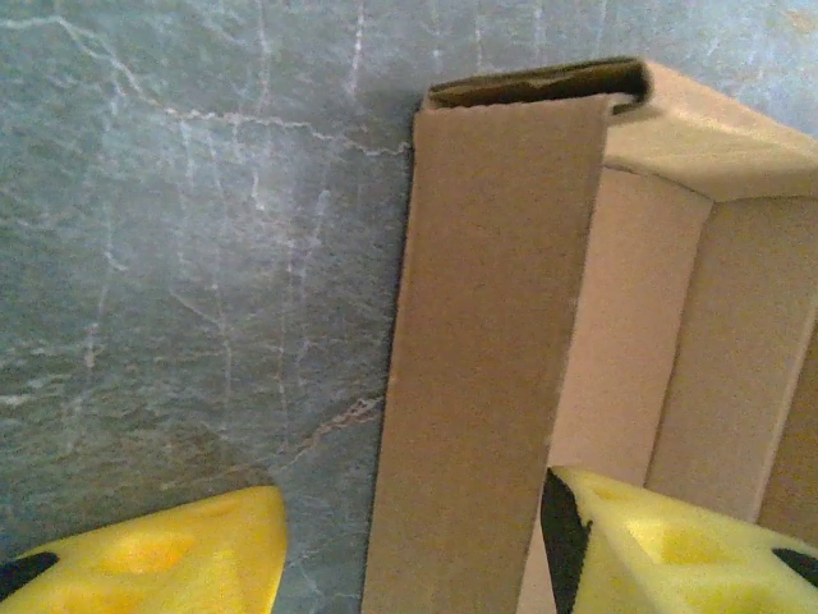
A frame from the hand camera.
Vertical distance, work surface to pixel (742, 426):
3 cm
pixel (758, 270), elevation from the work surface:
2 cm
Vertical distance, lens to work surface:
8 cm
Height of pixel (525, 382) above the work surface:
3 cm
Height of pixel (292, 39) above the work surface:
0 cm
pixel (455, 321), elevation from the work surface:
2 cm
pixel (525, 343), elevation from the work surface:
3 cm
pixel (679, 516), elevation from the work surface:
5 cm
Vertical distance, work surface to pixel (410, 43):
0 cm
